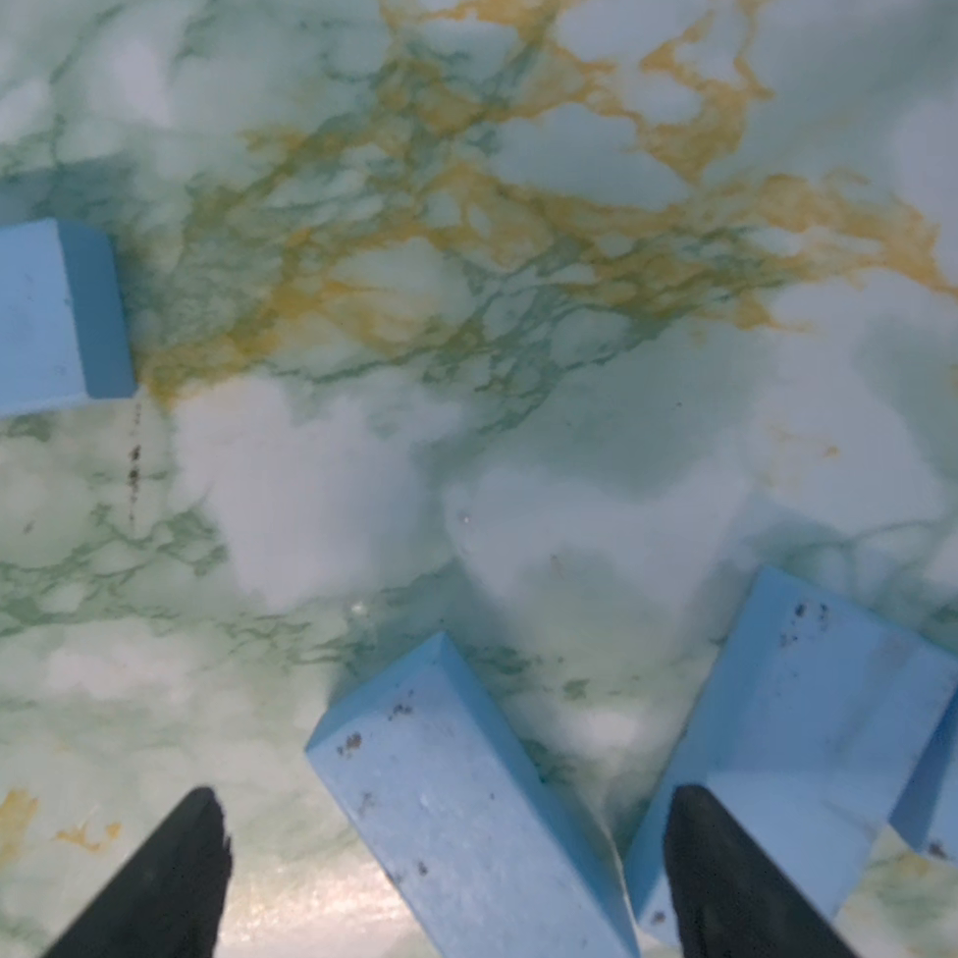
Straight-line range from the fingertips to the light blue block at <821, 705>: 63 mm.
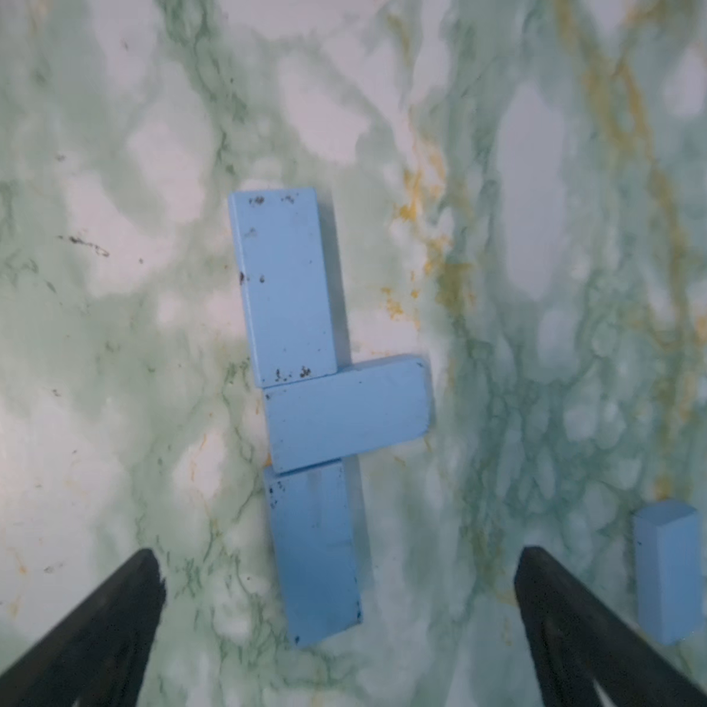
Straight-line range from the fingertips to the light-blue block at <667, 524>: 199 mm.
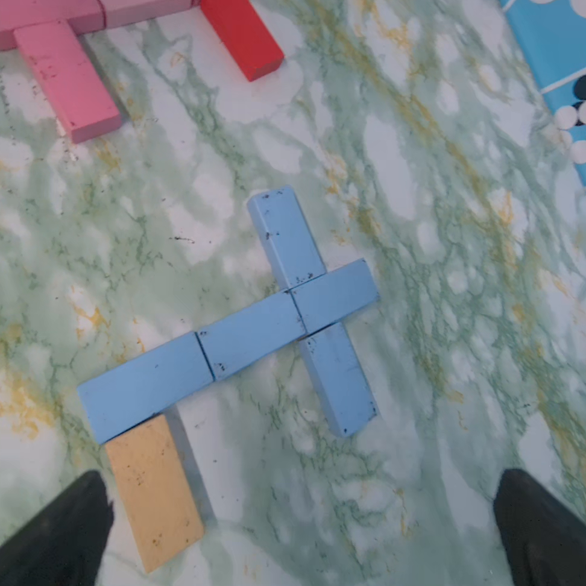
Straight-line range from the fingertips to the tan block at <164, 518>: 138 mm.
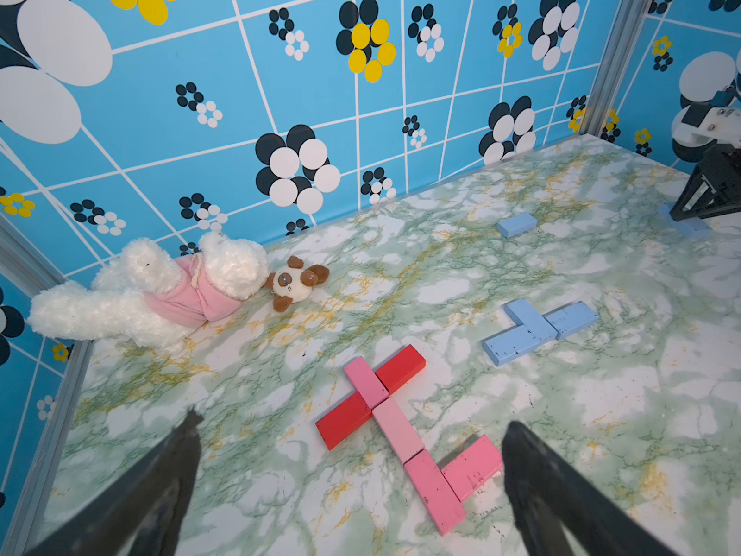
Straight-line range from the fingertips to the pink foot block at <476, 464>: 294 mm.
